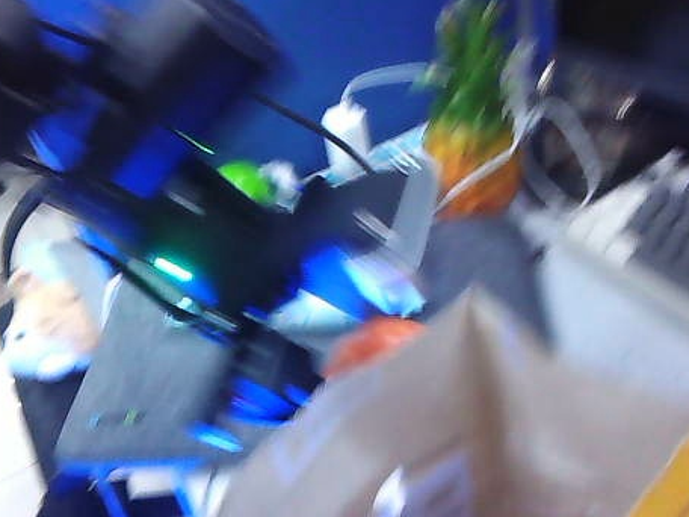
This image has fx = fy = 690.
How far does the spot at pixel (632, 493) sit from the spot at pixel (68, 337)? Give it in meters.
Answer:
1.241 m
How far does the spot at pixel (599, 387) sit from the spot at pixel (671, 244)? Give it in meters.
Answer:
0.438 m
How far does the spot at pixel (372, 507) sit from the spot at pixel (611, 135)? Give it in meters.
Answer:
0.544 m
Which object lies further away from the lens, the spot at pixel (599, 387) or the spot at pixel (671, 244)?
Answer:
the spot at pixel (671, 244)
